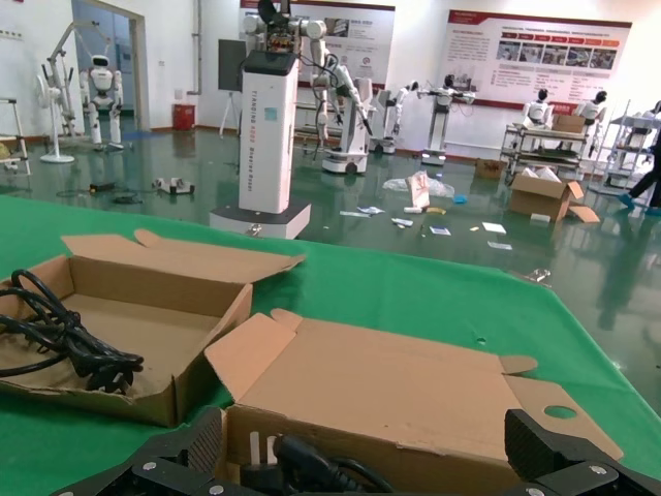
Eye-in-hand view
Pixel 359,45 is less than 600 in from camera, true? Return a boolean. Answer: true
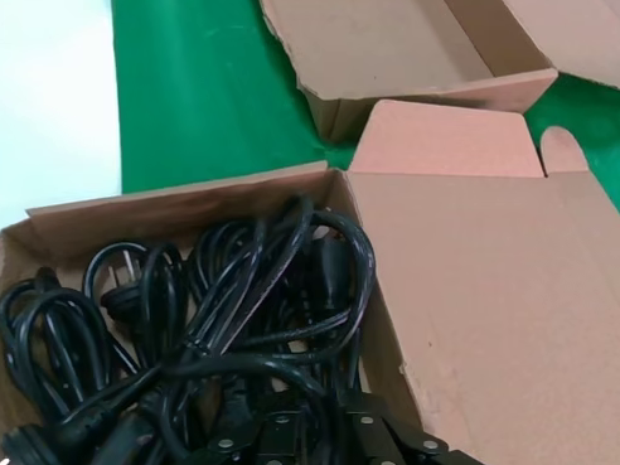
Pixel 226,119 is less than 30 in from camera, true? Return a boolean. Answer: true
